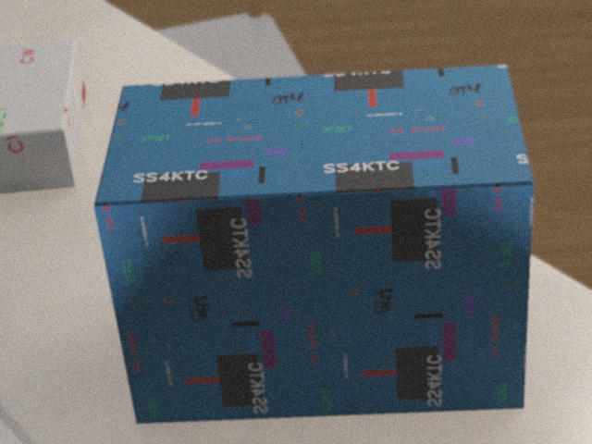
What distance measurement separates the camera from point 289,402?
0.40 m

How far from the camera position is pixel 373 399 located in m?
0.40

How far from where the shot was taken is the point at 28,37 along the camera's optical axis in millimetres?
624

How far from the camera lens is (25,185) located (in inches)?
20.30

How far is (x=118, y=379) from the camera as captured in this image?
0.43 m

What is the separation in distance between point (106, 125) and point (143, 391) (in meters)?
0.18

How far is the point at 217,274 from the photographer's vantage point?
14.67 inches

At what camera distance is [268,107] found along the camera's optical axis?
393 mm

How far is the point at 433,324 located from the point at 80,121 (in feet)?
0.73

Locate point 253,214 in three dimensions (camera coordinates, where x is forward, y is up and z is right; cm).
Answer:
(36.0, 0.2, -1.1)

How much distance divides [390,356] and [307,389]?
0.092 feet

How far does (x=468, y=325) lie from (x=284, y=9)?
3.41 meters

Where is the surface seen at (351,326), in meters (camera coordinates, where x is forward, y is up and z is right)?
(0.383, -0.030, 0.016)

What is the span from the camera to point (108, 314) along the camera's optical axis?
453 millimetres

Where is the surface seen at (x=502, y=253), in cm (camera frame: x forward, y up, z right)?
(36.7, -0.9, 5.7)

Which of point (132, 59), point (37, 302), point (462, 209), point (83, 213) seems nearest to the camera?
point (462, 209)

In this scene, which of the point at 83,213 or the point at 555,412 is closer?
the point at 555,412

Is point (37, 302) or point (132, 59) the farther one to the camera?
point (132, 59)

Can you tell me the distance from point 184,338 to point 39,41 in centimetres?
27.6

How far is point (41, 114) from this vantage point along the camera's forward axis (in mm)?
512

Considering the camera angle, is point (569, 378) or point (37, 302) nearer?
point (569, 378)

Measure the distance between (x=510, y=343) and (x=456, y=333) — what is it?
0.054 feet

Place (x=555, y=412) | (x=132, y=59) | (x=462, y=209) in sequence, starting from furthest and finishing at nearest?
(x=132, y=59) > (x=555, y=412) > (x=462, y=209)
